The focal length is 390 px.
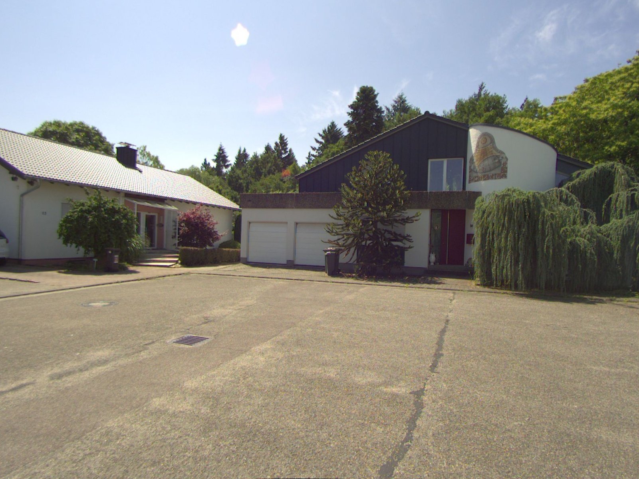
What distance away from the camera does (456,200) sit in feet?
56.6

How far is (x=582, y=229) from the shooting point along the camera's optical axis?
13206 millimetres

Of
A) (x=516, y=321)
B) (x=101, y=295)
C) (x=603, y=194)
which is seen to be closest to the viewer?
(x=516, y=321)

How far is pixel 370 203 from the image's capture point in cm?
1804

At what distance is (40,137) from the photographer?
60.5 meters

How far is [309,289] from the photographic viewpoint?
1092cm

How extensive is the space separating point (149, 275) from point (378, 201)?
10080 mm

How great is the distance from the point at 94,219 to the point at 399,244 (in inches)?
479

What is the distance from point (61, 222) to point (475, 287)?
50.2ft

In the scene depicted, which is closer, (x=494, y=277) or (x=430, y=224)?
(x=494, y=277)

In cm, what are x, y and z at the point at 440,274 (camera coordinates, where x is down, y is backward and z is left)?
(134, -1601, -485)

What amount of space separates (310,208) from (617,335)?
1431 centimetres

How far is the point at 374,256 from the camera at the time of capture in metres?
16.6

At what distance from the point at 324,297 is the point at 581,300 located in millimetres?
6718

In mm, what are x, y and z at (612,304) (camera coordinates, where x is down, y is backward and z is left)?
(1497, -9685, -6975)

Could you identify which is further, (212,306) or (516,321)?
(212,306)

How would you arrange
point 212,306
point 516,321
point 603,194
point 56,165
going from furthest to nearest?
1. point 56,165
2. point 603,194
3. point 212,306
4. point 516,321

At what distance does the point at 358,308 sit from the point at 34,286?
8.16 meters

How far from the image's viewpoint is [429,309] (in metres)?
8.59

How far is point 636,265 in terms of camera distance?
13.4 metres

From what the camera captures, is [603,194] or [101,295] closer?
[101,295]

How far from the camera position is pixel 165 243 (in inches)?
924

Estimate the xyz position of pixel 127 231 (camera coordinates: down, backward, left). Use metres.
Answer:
(-0.33, -16.24, 8.11)
